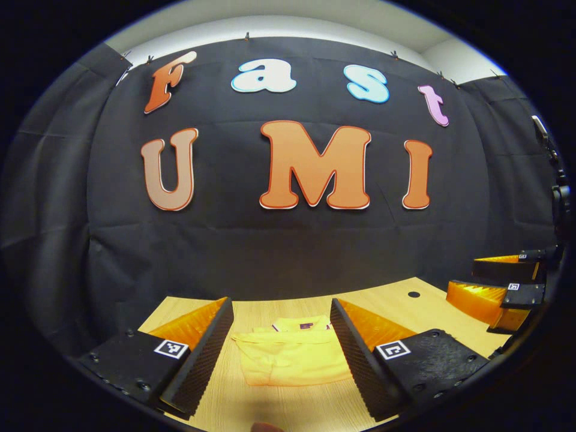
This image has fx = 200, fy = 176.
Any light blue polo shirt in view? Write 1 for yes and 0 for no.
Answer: 0
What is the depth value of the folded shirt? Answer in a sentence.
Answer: From the lens, the folded shirt is about 35.0cm away.
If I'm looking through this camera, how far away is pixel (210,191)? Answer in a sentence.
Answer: Along the camera's viewing axis, pixel (210,191) is 59.8cm out.
